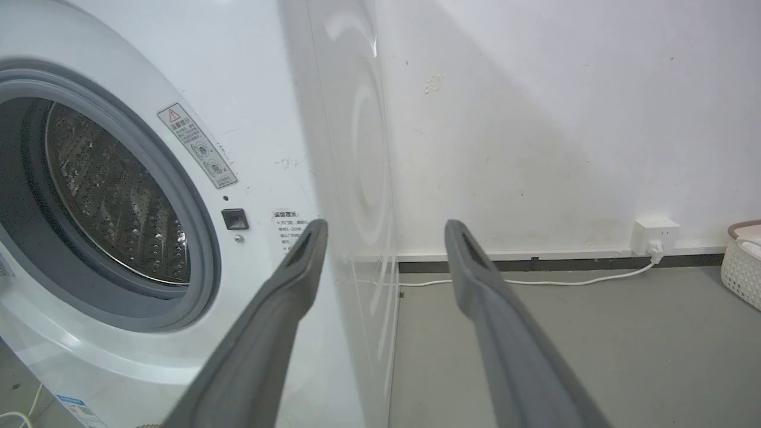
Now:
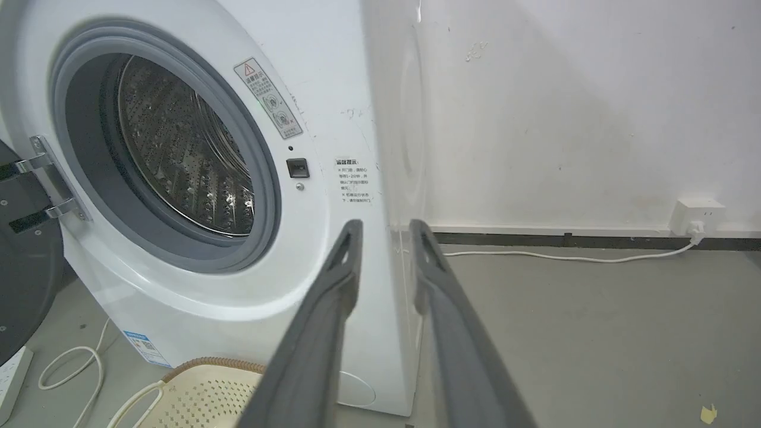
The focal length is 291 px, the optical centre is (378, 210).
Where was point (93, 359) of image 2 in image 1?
[24, 426]
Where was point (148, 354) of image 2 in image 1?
[86, 420]
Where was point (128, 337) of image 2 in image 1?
[62, 402]
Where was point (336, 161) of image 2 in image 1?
[274, 214]
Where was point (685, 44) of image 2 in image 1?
[630, 75]
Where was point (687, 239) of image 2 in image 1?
[648, 258]
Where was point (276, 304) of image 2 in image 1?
hidden
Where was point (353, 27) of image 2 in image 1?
[281, 74]
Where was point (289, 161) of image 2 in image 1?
[225, 212]
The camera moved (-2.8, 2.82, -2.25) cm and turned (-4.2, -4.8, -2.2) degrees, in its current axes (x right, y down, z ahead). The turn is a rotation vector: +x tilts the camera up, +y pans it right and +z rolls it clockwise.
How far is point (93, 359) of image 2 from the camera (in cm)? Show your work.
In image 1: (24, 426)
Lens distortion: too large to triangulate
Depth ~ 71.1 cm
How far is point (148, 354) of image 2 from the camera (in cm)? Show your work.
In image 1: (86, 420)
Lens distortion: too large to triangulate
Depth ~ 62.2 cm
